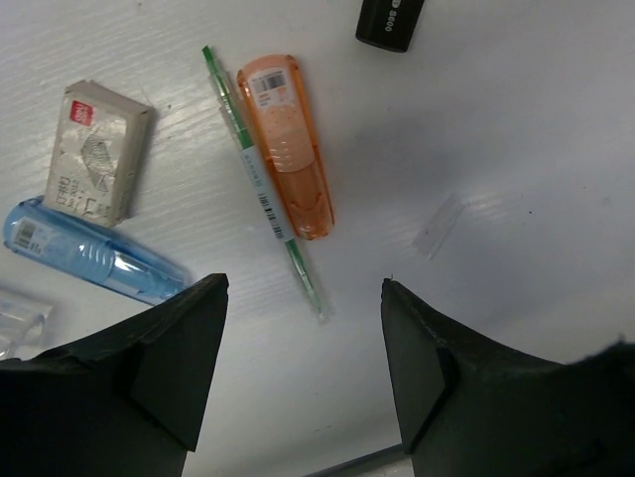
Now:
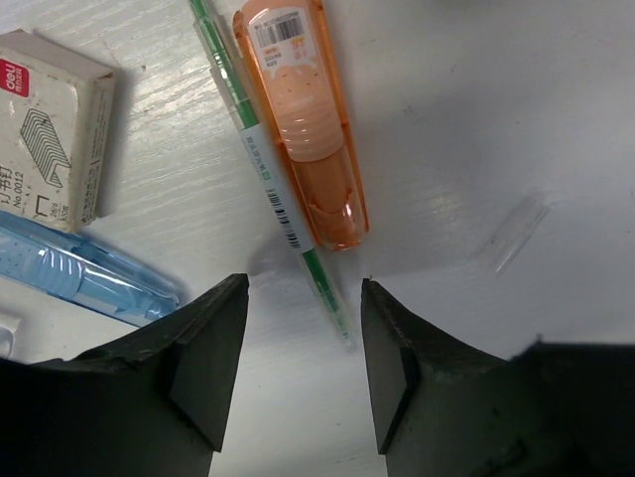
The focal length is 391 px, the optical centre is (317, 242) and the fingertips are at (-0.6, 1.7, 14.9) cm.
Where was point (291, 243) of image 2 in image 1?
[276, 235]
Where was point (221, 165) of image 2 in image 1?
[224, 177]
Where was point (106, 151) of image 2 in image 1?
[138, 166]
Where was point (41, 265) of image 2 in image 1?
[80, 256]
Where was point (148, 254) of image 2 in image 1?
[164, 248]
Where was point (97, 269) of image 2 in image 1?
[125, 259]
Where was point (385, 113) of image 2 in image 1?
[343, 139]
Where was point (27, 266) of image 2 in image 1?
[70, 256]
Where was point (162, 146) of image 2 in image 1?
[179, 163]
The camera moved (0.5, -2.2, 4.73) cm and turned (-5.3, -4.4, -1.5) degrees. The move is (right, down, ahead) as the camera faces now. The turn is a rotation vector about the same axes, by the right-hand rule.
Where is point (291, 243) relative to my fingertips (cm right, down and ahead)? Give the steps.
Match in image 1: (276, 235)
Lens distortion: small
With the camera's turn undone = (276, 235) rotated by (5.3, 4.4, 1.5) degrees = (307, 198)
Disparity in y = 198 − 243 = -45 px
Pixels from centre = 198 − 242 = -44 px
Depth = (focal length × move down − pixels from centre × move ahead) ÷ disparity = (391 × (-2.2) − (-44) × 4.73) ÷ (-45) = (-860.2 − (-208.12)) ÷ (-45) = -652.08 ÷ (-45) = 14.5 cm
Right of the camera = (x − centre x) × depth ÷ focal length = (291 − 317) × 14.5 ÷ 391 = -1.0 cm
Down from the camera = (y − centre y) × depth ÷ focal length = (243 − 242) × 14.5 ÷ 391 = 0.0 cm
Offset = (right, down, depth) − fingertips = (-1.0, 0.0, 14.5) − (-0.6, 1.7, 14.9) = (-0.4, -1.7, -0.4) cm
Between the fingers? maybe
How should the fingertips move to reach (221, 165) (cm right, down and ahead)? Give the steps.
Match in image 1: (224, 177)
Lens distortion: small
With the camera's turn undone = (224, 177) rotated by (5.3, 4.4, 1.5) degrees = (256, 138)
Disparity in x = 256 − 221 = 35 px
Pixels from centre = 256 − 317 = -61 px
Depth = (focal length × move right − pixels from centre × move ahead) ÷ disparity = (391 × 0.5 − (-61) × 4.73) ÷ 35 = (195.5 − (-288.53)) ÷ 35 = 484.03 ÷ 35 = 13.8 cm
Right of the camera = (x − centre x) × depth ÷ focal length = (221 − 317) × 13.8 ÷ 391 = -3.4 cm
Down from the camera = (y − centre y) × depth ÷ focal length = (165 − 242) × 13.8 ÷ 391 = -2.7 cm
Offset = (right, down, depth) − fingertips = (-3.4, -2.7, 13.8) − (-0.6, 1.7, 14.9) = (-2.8, -4.4, -1.1) cm
Between the fingers? no
